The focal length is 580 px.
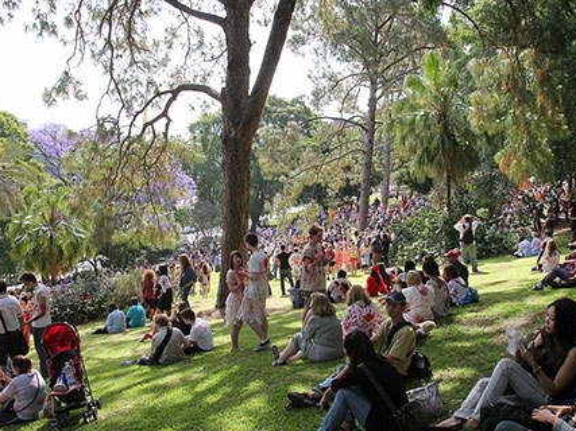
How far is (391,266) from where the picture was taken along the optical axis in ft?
72.2

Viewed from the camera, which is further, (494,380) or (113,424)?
(113,424)

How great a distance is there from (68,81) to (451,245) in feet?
43.5

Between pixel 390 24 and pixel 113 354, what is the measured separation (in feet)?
63.5

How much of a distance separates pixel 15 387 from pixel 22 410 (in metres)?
0.30

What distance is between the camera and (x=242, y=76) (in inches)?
534

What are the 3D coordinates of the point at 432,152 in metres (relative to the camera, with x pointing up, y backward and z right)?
(2.30, -21.21, 5.30)

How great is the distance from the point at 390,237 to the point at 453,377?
15978mm

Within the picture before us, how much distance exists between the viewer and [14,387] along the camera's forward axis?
280 inches

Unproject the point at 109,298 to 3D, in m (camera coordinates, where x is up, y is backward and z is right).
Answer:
(-2.89, -20.39, -6.18)

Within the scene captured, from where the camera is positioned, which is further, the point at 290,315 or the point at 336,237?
the point at 336,237

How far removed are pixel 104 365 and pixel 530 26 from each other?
961cm

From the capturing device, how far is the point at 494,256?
21.4 metres

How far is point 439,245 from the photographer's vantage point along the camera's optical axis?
20598mm

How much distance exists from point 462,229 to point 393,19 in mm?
13337

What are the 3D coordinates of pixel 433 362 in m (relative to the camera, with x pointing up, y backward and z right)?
(-1.71, -6.65, 1.69)

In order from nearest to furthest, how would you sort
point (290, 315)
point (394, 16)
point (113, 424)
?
point (113, 424) → point (290, 315) → point (394, 16)

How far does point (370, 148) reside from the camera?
83.7ft

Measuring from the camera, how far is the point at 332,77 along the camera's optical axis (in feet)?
92.5

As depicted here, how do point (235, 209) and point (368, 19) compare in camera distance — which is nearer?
point (235, 209)

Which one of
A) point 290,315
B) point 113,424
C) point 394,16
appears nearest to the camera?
point 113,424

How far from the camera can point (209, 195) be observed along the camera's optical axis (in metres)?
54.0

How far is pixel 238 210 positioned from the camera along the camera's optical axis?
13610 mm
